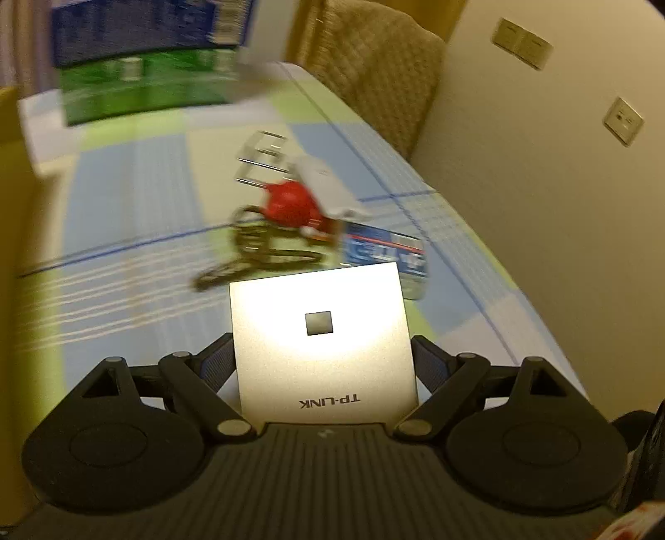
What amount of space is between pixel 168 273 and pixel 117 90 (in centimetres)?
29.7

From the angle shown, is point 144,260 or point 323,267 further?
point 323,267

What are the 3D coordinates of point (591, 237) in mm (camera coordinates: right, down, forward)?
(671, -66, 569)

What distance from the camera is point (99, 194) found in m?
0.253

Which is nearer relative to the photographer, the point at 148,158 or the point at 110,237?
the point at 110,237

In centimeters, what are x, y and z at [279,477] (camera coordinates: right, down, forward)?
(-0.8, 3.9, 4.6)

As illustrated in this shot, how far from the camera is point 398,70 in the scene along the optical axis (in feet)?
2.208

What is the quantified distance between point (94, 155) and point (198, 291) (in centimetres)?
24.2

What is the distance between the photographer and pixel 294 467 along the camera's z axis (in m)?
0.049

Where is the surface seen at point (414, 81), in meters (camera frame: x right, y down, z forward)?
(0.241, -0.498, 0.718)

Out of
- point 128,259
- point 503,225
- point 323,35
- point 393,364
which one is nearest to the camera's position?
point 393,364

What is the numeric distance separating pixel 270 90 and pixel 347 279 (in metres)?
0.475

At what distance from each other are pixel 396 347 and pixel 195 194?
0.820ft

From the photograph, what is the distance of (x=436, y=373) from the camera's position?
10.9 centimetres

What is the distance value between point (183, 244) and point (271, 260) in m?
0.079

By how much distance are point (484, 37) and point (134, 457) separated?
3.339 ft

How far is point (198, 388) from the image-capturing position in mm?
75

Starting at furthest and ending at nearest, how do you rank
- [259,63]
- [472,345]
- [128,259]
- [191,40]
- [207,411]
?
[259,63], [191,40], [472,345], [128,259], [207,411]

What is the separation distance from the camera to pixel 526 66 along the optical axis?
22.16 inches

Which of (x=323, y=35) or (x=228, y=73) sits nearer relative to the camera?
(x=228, y=73)

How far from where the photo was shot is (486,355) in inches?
10.28

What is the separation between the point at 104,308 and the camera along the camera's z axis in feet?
0.631

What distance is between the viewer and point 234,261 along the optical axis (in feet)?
0.829
